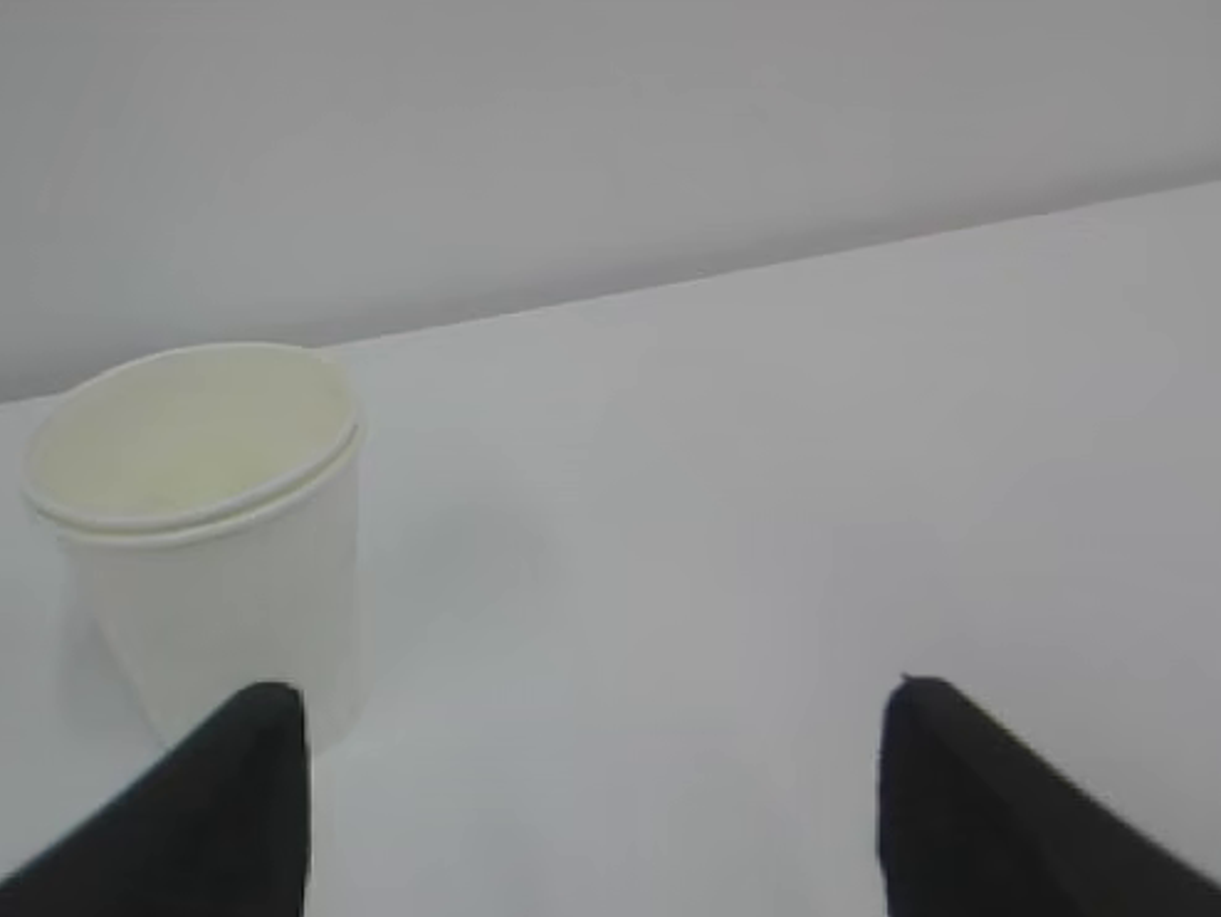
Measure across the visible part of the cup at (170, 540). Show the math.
True size ≈ 6.0 cm
Edges: (60, 537), (354, 546)
Size in pixels = √((354 − 60)² + (546 − 537)²) = 294 px
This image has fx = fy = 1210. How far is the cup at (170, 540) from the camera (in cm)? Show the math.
Depth = focal length × true size / size in pixels = 1210 × 6.0 / 294 = 24.7 cm
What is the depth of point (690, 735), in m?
0.294
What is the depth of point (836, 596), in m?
0.333
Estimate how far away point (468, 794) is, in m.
0.283
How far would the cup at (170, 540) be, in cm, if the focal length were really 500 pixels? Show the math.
Depth = focal length × true size / size in pixels = 500 × 6.0 / 294 = 10.2 cm
